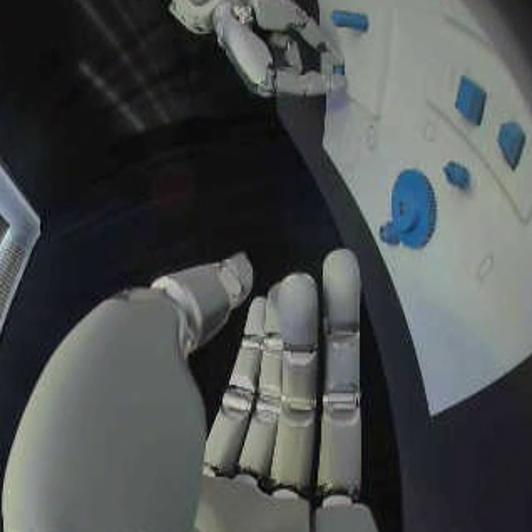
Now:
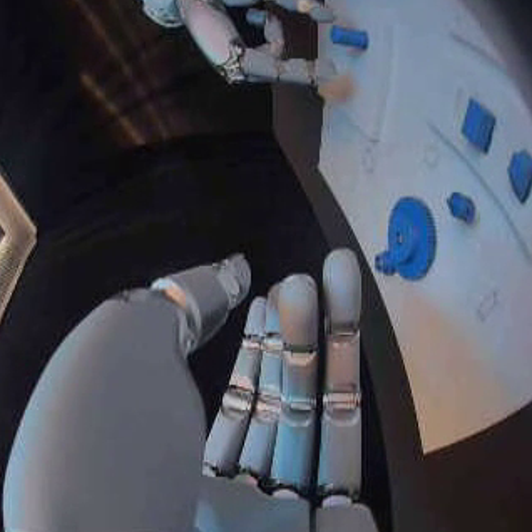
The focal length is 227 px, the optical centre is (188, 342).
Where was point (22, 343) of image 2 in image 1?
[30, 333]
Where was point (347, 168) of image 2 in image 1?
[350, 145]
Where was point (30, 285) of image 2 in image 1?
[37, 275]
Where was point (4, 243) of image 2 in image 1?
[8, 235]
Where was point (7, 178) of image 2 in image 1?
[9, 171]
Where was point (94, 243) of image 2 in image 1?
[99, 230]
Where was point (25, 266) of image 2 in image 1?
[31, 257]
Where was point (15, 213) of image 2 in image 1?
[19, 205]
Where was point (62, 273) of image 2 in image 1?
[68, 262]
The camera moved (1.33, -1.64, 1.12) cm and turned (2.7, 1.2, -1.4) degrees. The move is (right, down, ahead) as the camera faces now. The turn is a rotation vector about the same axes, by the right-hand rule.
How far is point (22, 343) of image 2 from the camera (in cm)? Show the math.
In image 1: (30, 333)
Lens distortion: too large to triangulate
Estimated depth ~ 97.2 cm
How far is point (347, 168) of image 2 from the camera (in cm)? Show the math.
In image 1: (350, 145)
Lens distortion: too large to triangulate
Estimated depth ~ 23.0 cm
